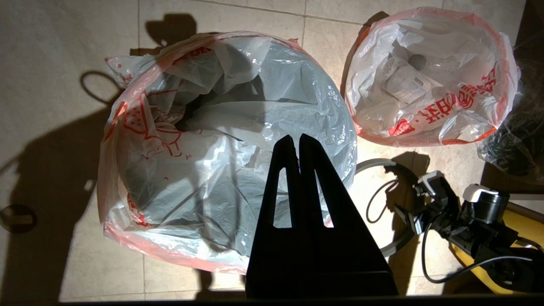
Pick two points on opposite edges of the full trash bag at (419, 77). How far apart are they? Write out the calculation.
Actual size: about 28.9 cm
Opposite edges: (345, 77), (519, 77)
Size in pixels = 519 - 345 = 174 px
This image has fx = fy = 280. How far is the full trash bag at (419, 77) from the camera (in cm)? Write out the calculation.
Depth = focal length * actual size / size in pixels = 280 * 28.9 / 174 = 46.5 cm
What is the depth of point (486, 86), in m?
0.34
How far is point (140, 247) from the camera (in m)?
0.30
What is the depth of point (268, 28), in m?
0.55
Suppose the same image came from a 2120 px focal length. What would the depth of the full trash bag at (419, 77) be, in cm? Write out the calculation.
Depth = focal length * actual size / size in pixels = 2120 * 28.9 / 174 = 352.1 cm
